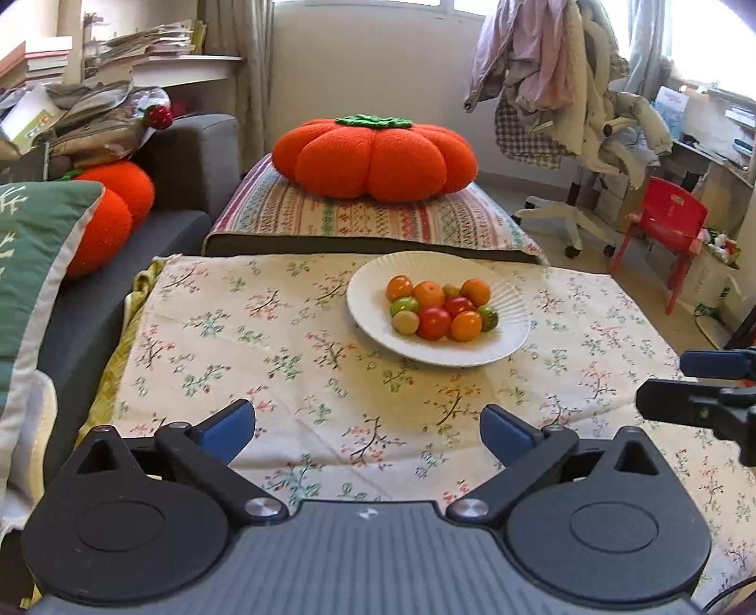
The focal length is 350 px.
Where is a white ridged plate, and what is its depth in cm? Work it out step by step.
Location: (368, 304)
Endpoints: (348, 286), (529, 331)
Size in pixels = sqrt((529 - 348)**2 + (331 - 286)**2) = 187 px
True size ~ 21.0 cm
Depth = focal length * true size / size in pixels = 350 * 21.0 / 187 = 39.3 cm
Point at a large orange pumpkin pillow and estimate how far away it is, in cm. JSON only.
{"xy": [387, 159], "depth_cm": 47.6}
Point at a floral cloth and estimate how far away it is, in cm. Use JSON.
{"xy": [355, 421], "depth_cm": 30.8}
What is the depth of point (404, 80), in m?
1.638
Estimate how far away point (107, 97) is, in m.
0.409
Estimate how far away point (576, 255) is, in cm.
130.1
